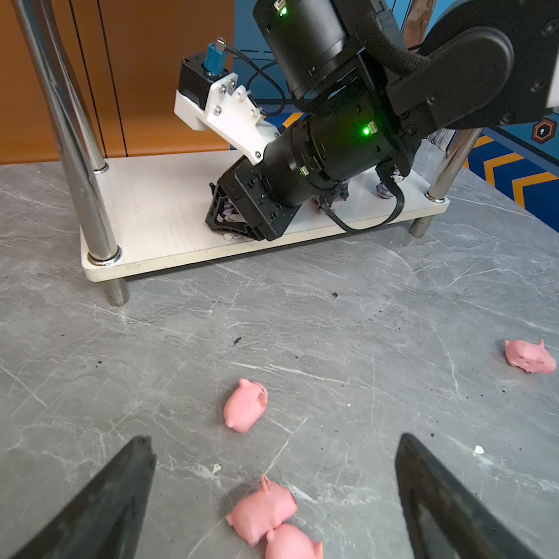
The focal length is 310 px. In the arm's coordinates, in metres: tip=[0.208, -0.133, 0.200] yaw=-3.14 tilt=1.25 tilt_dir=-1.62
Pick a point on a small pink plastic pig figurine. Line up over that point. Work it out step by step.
Small pink plastic pig figurine: pixel (267, 507)
Going straight down, the gripper lands at: (229, 546)
Offset right in the image ~ 0.023 m
Offset up in the image ~ 0.017 m
Image right, in the arm's axes = (cos(yaw), sin(yaw)) = (cos(-3.14), sin(-3.14)) = (-1.000, -0.002)
Image up, in the arm's axes = (-sin(yaw), cos(yaw)) = (0.002, -1.000)
Move = offset right * image right + offset up * image up = 0.023 * (-1.000, -0.002) + 0.017 * (0.002, -1.000) = (-0.023, -0.017) m
New position = tip + move = (0.208, -0.133) + (-0.023, -0.017) = (0.185, -0.150) m
Distance to move = sqrt((-0.023)**2 + (-0.017)**2) = 0.029 m
Lined up before moving (within 0.02 m)? 0.029 >= 0.02, so no
